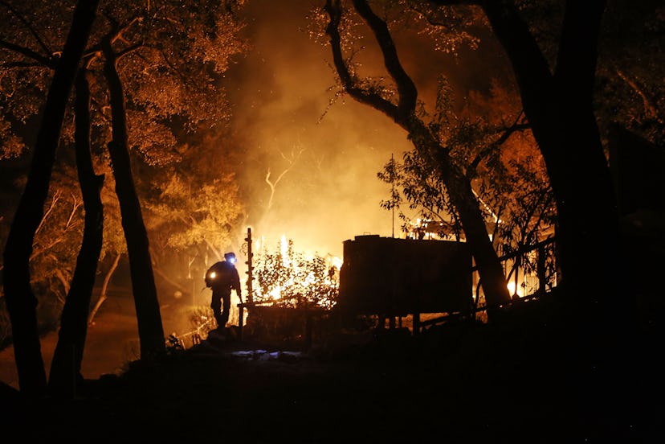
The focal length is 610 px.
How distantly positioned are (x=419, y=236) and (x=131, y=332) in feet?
81.3

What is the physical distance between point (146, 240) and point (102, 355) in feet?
55.4

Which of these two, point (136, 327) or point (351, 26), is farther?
point (136, 327)

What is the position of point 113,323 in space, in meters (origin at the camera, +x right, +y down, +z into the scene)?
(-12.97, 6.02, 36.31)

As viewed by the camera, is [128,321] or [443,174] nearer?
[443,174]

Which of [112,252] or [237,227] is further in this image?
[237,227]

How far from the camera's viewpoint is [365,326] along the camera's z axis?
569 inches

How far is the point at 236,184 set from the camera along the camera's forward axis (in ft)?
139

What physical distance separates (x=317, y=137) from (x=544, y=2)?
31.3 m

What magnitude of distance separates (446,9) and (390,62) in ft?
9.40

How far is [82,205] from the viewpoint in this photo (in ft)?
98.9

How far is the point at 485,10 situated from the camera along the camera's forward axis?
30.1 feet

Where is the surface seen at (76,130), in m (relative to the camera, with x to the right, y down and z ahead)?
(-5.62, -2.00, 13.48)

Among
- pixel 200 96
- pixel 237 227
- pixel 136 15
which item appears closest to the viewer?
pixel 136 15

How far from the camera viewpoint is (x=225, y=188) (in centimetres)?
3916

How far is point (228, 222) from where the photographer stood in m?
38.9

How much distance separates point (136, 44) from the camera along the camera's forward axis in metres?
16.3

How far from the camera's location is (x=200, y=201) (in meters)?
37.4

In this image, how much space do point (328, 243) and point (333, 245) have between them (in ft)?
2.18

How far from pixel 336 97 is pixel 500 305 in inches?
317

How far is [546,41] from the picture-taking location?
15.5 meters

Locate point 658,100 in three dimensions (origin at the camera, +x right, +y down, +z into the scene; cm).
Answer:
(925, -342, 1736)

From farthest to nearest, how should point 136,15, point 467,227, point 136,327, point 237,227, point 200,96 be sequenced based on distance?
point 237,227
point 136,327
point 200,96
point 136,15
point 467,227
